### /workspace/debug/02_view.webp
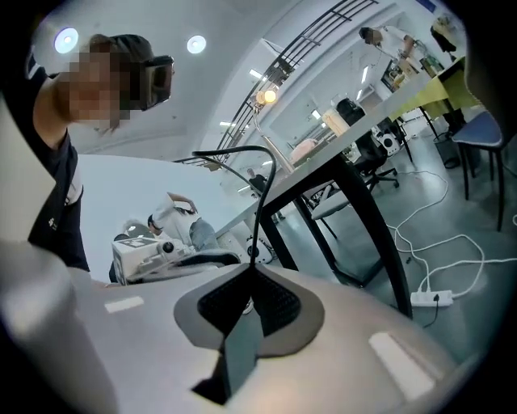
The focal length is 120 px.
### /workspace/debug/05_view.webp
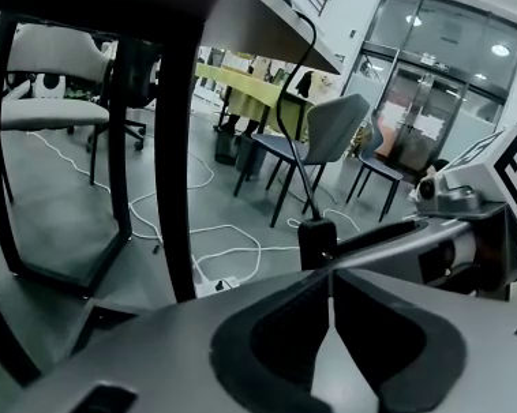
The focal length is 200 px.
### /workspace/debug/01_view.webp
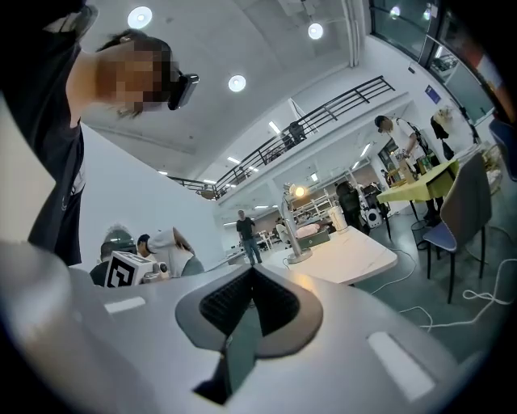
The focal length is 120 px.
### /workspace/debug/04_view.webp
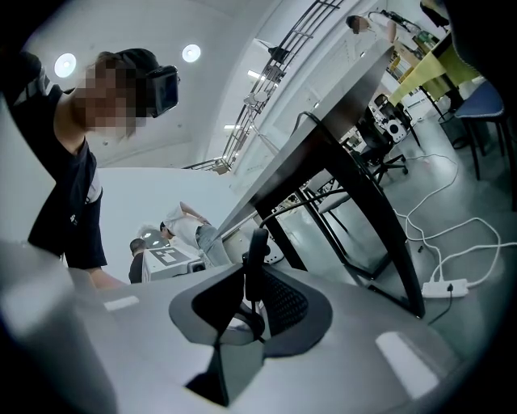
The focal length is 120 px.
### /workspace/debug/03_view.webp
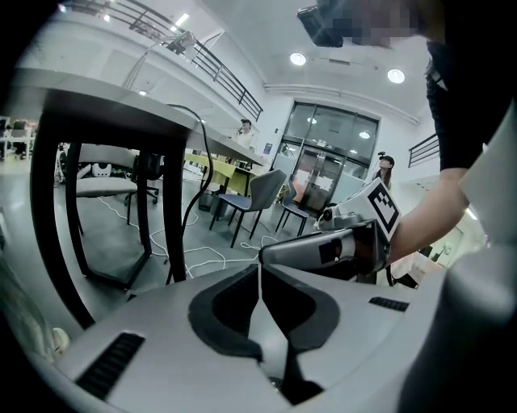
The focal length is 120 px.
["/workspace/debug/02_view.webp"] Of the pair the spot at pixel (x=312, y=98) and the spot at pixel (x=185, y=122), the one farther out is the spot at pixel (x=185, y=122).
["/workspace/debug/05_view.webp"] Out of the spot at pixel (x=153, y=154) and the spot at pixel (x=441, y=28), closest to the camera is the spot at pixel (x=153, y=154).
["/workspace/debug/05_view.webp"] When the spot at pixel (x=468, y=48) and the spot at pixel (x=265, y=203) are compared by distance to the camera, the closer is the spot at pixel (x=265, y=203).
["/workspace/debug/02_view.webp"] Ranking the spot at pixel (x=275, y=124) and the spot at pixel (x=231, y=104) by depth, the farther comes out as the spot at pixel (x=231, y=104).
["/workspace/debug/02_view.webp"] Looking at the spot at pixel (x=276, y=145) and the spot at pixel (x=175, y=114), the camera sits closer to the spot at pixel (x=276, y=145).
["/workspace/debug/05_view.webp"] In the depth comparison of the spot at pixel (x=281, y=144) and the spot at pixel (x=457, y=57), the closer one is the spot at pixel (x=281, y=144).
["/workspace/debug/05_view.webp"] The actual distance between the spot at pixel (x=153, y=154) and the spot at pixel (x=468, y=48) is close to 5.59 m.
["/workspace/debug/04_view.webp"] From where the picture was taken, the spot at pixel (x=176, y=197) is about 1.87 m away.
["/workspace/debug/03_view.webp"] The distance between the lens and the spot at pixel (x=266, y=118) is 4.56 m.
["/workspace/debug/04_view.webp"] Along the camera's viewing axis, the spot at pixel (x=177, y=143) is 5.03 m out.
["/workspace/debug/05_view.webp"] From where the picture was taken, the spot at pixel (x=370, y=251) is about 0.12 m away.
